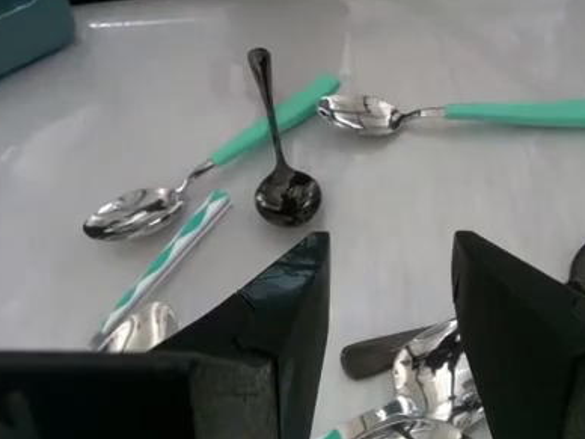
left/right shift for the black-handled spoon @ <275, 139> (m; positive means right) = -0.056
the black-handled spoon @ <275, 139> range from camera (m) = 0.321
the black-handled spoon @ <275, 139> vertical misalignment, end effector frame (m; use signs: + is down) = 0.032
